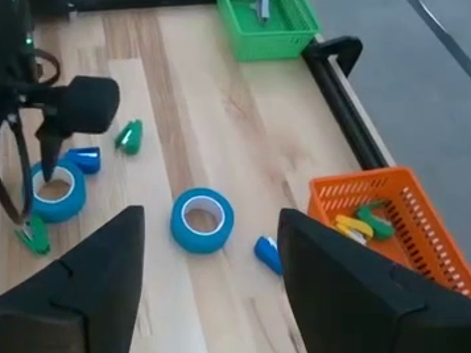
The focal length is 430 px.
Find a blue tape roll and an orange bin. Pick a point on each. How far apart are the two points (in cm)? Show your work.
Blue tape roll: pixel (202, 242), depth ≈ 40.7 cm
Orange bin: pixel (422, 249), depth ≈ 41.6 cm
Difference in the image plane ≈ 21.6 cm
Depth difference = 41.6 - 40.7 = 0.9 cm
Distance = sqrt(difference in the image plane^2 + depth difference^2) = sqrt(21.6^2 + 0.9^2) = 21.6 cm
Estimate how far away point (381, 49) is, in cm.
197.0
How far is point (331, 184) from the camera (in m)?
0.42
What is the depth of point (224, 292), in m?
0.40
